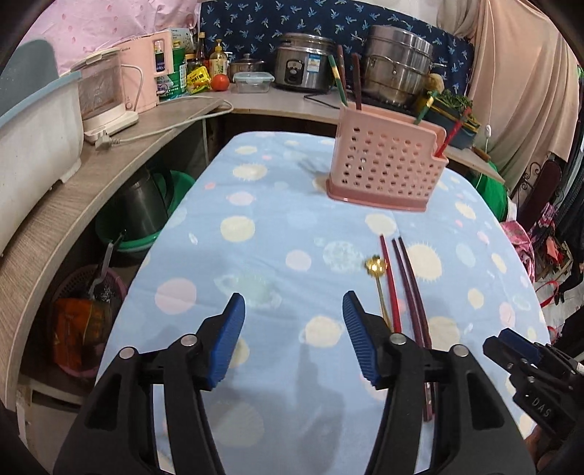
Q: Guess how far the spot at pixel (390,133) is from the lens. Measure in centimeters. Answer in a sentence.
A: The z-distance from the camera to the spot at pixel (390,133) is 25.7 cm.
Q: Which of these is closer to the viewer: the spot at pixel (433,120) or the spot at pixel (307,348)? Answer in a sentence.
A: Comparing how far the spot at pixel (433,120) and the spot at pixel (307,348) are from the camera, the nearer is the spot at pixel (307,348).
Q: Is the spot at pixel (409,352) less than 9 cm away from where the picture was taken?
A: yes
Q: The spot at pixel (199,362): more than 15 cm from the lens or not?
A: no
